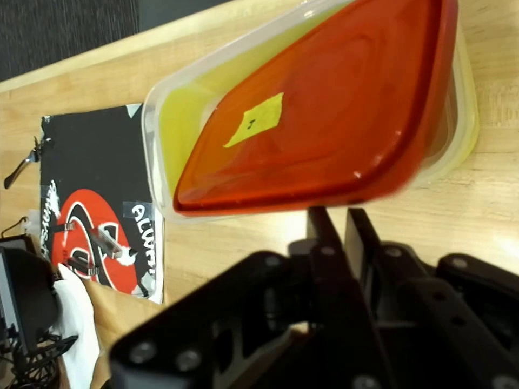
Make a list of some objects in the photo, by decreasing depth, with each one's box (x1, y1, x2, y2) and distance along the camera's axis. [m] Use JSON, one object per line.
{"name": "white paper", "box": [54, 264, 100, 389], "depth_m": 0.545}
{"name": "black red poster", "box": [41, 104, 163, 303], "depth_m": 0.499}

